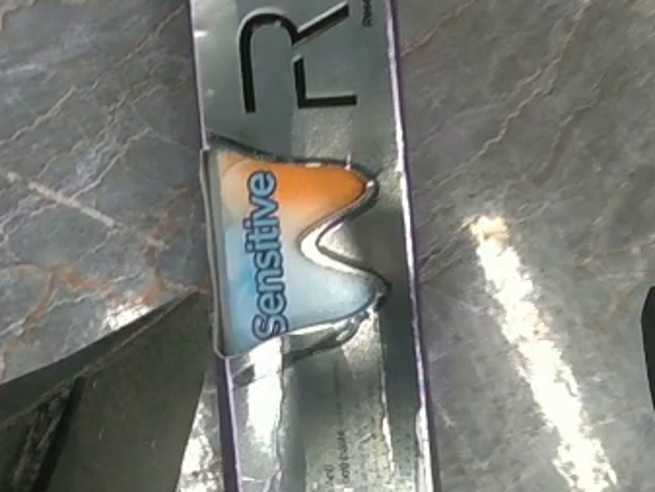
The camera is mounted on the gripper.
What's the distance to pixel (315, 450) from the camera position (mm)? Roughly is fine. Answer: 186 millimeters.
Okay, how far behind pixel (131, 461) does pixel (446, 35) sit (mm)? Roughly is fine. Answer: 101 millimeters.
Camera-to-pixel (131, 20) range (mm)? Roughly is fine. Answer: 217 millimeters.
